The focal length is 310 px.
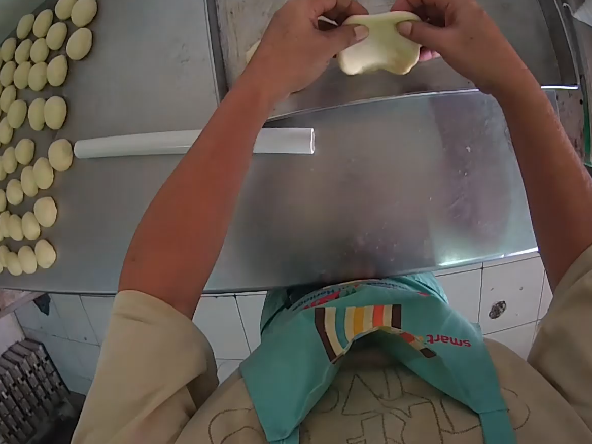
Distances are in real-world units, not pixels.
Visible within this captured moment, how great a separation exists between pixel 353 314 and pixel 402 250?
14.3 cm

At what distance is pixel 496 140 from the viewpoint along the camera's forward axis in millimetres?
353

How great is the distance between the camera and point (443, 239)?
40.3 cm

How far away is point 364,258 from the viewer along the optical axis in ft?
1.408

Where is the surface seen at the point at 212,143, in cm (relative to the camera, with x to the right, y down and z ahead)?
(-6.9, -6.3, 24.4)

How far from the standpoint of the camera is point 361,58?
316mm

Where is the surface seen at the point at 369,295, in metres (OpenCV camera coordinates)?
(0.076, 0.077, 0.314)

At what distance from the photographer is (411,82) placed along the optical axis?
396 millimetres

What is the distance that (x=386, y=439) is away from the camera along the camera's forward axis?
17.5cm

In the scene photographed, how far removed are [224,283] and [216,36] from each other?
366 millimetres

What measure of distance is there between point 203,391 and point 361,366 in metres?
0.157

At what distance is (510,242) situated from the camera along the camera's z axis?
39.2cm

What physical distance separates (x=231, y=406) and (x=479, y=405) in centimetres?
19.2

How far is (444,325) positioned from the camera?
0.272 meters

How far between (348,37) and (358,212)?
0.749ft

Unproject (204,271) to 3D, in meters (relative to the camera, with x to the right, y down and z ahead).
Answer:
(-0.088, 0.047, 0.286)

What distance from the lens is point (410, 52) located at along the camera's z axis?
10.98 inches
